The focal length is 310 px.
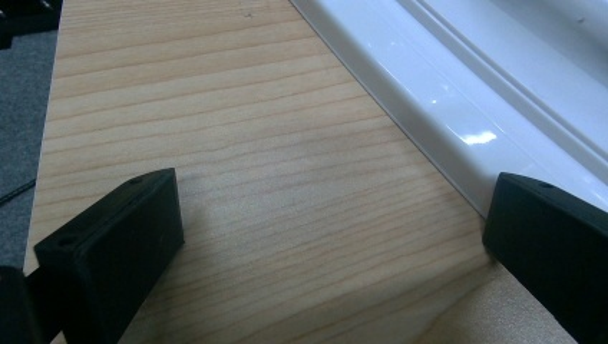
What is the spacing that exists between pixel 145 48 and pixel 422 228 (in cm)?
13.1

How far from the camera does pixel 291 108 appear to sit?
119 mm

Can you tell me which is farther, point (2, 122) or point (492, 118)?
point (2, 122)

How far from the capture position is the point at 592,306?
60 mm

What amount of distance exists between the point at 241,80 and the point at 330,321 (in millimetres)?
93

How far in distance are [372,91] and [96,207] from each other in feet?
0.33

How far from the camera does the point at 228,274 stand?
95 millimetres

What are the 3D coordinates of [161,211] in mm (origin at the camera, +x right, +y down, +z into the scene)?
(-35, 10, 76)

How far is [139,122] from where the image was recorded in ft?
0.38

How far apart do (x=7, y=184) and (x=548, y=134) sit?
1041 millimetres

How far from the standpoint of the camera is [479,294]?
0.09 meters

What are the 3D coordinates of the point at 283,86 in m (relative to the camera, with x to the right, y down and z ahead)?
(-0.008, -0.034, 0.123)

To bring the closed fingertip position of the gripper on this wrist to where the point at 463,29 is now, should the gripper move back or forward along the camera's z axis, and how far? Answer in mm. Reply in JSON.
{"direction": "forward", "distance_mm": 21}

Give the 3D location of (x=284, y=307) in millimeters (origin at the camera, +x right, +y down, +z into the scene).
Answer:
(-6, 40, 91)

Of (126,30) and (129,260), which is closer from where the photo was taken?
(129,260)

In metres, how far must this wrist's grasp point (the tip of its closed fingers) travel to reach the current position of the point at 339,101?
0.04

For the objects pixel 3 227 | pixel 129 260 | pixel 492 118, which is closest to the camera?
pixel 129 260

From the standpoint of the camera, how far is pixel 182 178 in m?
0.11

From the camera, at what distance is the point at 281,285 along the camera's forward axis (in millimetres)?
94

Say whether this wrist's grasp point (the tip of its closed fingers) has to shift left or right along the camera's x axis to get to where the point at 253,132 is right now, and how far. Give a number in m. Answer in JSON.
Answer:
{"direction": "left", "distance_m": 0.028}

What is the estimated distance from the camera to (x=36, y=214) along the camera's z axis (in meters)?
0.10

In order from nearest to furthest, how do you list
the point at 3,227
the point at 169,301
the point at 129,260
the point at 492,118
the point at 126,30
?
the point at 129,260, the point at 169,301, the point at 492,118, the point at 126,30, the point at 3,227

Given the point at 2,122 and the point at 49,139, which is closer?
the point at 49,139

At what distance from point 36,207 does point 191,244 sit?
0.177 feet

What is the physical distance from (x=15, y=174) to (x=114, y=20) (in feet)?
2.94

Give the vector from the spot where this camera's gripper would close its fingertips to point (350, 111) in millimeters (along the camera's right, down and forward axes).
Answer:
(8, -31, 5)

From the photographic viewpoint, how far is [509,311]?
0.09 meters
